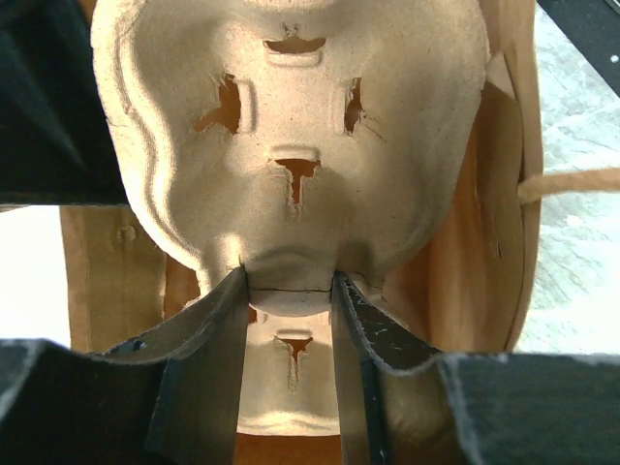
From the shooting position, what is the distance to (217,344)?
88 millimetres

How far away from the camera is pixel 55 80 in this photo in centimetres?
10.8

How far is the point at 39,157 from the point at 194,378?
0.084 m

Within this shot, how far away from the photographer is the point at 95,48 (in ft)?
0.304

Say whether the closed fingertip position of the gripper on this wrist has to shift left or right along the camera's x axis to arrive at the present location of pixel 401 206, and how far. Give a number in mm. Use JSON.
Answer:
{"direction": "right", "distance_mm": 38}

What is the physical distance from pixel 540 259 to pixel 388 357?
1.071 feet

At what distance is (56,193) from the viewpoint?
113mm

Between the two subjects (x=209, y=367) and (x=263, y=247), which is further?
(x=263, y=247)

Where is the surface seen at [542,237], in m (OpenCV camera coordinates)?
(0.205, 0.003, 0.331)

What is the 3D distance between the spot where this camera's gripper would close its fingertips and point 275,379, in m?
0.085

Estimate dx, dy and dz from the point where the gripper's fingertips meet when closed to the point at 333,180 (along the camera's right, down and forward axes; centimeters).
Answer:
(1.6, -3.9, 0.3)

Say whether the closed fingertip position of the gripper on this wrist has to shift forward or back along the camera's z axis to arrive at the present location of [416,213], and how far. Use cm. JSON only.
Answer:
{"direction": "back", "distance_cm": 2.3}

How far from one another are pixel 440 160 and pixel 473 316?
0.085m

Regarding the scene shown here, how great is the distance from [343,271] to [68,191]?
94 mm

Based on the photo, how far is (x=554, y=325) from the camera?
1.089 ft

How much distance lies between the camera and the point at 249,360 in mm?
210

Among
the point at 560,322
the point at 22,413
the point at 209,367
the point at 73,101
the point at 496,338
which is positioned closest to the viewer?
the point at 22,413

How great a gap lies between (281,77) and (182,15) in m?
0.044

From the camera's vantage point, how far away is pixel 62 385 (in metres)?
0.039

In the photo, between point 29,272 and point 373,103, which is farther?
point 29,272

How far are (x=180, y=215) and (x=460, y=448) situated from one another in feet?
0.374

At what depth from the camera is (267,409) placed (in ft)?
0.647

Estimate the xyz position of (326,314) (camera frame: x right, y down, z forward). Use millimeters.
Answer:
(10, 44, 210)

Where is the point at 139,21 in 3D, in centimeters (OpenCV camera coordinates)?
(-4.2, -5.3, 9.2)

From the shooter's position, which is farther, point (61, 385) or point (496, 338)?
point (496, 338)

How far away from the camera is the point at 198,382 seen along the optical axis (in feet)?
0.242

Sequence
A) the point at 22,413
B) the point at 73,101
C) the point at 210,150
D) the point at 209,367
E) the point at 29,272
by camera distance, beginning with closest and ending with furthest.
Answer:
the point at 22,413, the point at 209,367, the point at 73,101, the point at 210,150, the point at 29,272
